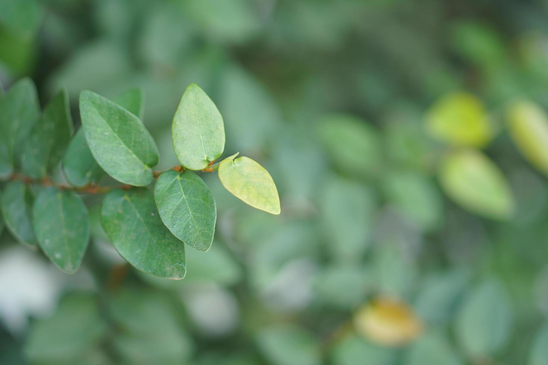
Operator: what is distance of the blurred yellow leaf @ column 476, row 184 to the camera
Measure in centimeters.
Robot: 21.2
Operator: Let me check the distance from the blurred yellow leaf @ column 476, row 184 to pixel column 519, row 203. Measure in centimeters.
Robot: 7.5
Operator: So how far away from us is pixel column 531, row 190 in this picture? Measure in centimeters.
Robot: 28.1
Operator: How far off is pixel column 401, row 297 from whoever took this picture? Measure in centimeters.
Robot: 20.1
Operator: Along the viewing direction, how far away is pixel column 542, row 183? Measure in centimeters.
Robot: 27.8
